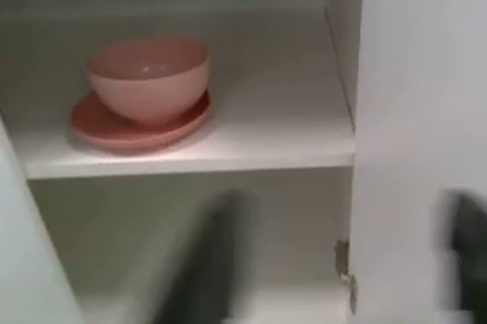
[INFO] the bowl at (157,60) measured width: 0.13m
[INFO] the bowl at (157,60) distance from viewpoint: 0.67m
